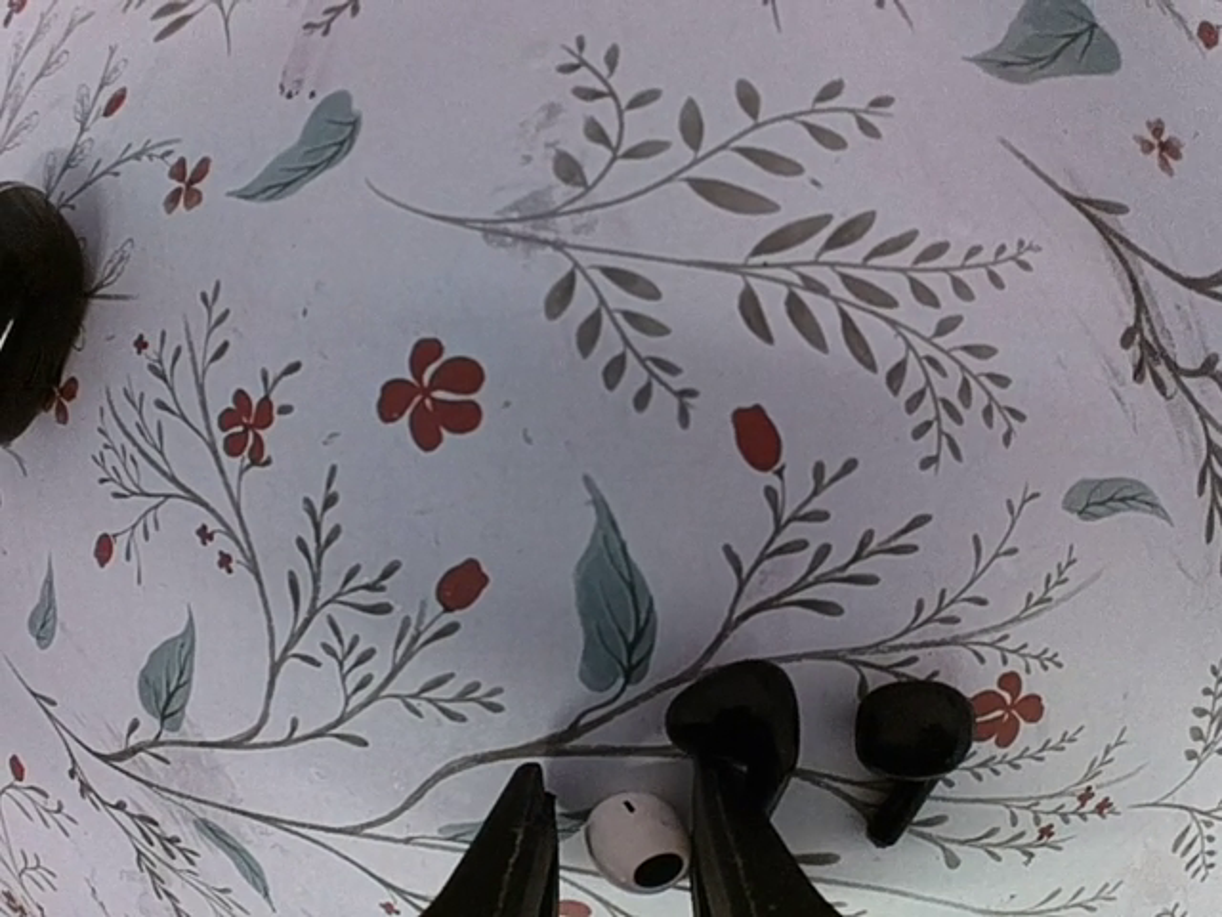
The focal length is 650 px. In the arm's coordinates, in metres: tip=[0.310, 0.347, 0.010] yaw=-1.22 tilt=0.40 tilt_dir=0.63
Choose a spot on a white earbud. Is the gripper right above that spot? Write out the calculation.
White earbud: pixel (638, 841)
Where the gripper would land: (622, 786)
Offset right in the picture ≈ 0.003 m
Offset up in the picture ≈ -0.006 m
Picture right, in the arm's axes = (cos(yaw), sin(yaw)) = (cos(-1.22), sin(-1.22)) = (0.344, -0.939)
Picture up, in the arm's axes = (-sin(yaw), cos(yaw)) = (0.939, 0.344)
Move = offset right × picture right + offset up × picture up = 0.003 × (0.344, -0.939) + (-0.006) × (0.939, 0.344) = (-0.005, -0.005) m
Target = tip + move = (0.310, 0.347) + (-0.005, -0.005) = (0.305, 0.342) m
Length of the move = √((-0.005)² + (-0.005)²) = 0.007 m
Lined up (within 0.02 m)? 0.007 < 0.02, so yes
